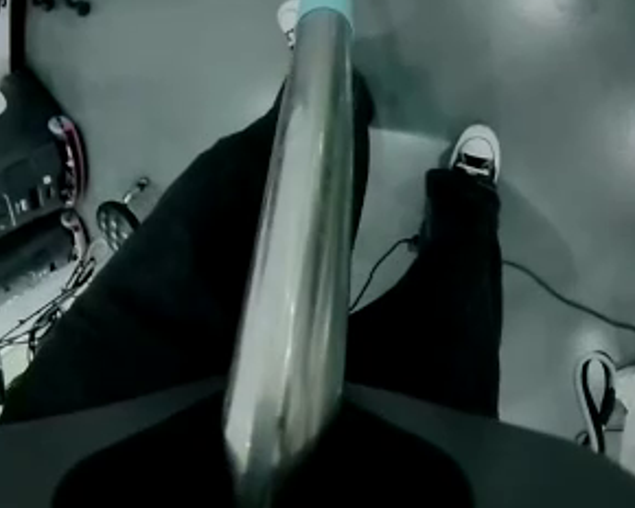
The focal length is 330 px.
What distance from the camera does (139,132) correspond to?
117.3cm

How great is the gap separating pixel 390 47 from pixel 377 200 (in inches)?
15.17

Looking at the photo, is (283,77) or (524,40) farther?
(283,77)

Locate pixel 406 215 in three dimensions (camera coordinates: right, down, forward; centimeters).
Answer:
(23.3, -9.7, 85.4)

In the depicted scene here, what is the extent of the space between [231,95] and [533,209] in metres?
0.86

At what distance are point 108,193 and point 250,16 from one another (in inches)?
52.90

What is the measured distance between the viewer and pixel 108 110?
3.913 feet

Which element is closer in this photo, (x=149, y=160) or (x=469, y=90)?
(x=469, y=90)

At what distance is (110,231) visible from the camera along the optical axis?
130.9 cm

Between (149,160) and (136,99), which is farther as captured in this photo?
(149,160)

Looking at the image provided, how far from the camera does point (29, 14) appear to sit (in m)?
1.06

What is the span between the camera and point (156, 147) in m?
1.18

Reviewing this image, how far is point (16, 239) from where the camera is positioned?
66.84 inches

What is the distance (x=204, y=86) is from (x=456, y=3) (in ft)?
2.45

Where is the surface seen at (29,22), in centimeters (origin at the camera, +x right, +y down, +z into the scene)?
(-153.1, -120.1, 110.2)

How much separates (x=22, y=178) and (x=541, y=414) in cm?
243.3

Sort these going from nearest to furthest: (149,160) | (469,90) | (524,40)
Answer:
(524,40) < (469,90) < (149,160)

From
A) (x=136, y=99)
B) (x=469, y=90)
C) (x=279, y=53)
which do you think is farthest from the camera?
(x=136, y=99)

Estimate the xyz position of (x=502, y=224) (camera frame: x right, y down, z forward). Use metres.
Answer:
(0.442, -0.061, 0.746)

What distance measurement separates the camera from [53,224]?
1.89 m

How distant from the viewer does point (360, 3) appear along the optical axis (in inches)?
23.38

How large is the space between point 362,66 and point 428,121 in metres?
0.20

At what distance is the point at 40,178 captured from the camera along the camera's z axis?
133.2 cm
